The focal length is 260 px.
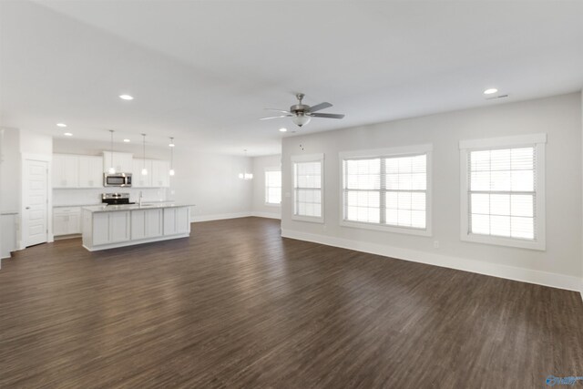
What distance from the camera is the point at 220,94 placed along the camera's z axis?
3896 millimetres

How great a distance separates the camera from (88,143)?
8.03 metres

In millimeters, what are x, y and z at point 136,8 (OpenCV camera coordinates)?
(-1169, -1399, 1990)

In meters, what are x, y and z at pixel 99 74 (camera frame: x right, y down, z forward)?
(-2.32, -1.45, 3.20)

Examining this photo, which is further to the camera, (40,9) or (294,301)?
(294,301)

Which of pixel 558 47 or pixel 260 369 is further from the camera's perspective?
pixel 558 47

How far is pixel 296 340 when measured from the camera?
2.55 metres

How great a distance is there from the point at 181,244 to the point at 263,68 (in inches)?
205

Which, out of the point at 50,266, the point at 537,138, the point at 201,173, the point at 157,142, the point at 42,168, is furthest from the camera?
the point at 201,173

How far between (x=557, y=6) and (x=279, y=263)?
15.3ft

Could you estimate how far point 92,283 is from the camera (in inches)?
157

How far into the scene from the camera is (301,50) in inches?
104

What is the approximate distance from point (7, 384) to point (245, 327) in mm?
1810

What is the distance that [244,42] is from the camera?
2475mm

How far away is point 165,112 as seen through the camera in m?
4.86

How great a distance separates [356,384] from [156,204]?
7.68 metres

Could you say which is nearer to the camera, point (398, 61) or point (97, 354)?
point (97, 354)

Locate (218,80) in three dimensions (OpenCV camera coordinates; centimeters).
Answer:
(-94, -146, 339)

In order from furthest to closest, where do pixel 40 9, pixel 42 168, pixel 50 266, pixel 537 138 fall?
pixel 42 168
pixel 50 266
pixel 537 138
pixel 40 9

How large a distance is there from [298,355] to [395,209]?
405 cm

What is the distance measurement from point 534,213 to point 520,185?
47cm

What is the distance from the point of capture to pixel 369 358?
2.29m

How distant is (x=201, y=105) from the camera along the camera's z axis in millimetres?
4449
